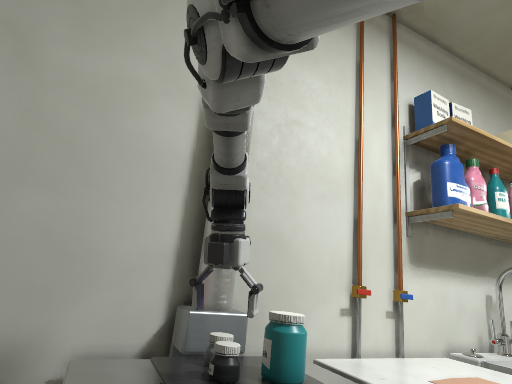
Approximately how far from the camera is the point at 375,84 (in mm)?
1374

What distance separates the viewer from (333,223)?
1.118 m

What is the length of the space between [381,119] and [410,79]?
1.094ft

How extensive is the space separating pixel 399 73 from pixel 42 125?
142.6cm

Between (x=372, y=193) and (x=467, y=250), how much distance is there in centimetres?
59.4

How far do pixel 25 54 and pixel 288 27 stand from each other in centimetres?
86.4

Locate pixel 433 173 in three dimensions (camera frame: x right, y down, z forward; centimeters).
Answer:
(70.6, -7.4, 126.1)

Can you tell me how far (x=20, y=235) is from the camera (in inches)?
28.10

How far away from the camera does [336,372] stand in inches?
32.75

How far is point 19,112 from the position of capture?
76.1cm

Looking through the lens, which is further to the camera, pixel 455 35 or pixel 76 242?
pixel 455 35

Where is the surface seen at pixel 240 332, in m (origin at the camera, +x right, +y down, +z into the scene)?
(-0.038, 0.345, 0.778)

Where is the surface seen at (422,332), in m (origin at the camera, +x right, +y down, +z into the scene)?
(0.632, 0.533, 1.203)

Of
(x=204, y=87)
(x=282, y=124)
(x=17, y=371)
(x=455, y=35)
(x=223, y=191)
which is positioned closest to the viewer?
(x=204, y=87)

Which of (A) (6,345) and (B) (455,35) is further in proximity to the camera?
(B) (455,35)

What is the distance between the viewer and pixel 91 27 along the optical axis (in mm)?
879

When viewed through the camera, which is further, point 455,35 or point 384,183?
point 455,35

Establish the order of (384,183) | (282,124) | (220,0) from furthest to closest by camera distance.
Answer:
(384,183) > (282,124) > (220,0)

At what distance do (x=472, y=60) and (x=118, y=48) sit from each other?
5.967 feet

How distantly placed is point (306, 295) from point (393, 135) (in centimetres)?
79.5

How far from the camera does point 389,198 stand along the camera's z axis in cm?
127.0

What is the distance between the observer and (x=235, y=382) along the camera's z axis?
55.6 cm

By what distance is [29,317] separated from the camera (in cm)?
69.2
